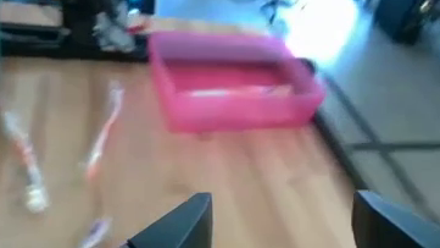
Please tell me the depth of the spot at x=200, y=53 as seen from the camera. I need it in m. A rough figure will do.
The spot at x=200, y=53 sits about 0.71 metres away.
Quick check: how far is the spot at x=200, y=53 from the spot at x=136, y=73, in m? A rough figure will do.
Around 0.12 metres, point to point.
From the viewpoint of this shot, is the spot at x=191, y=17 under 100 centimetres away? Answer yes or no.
No
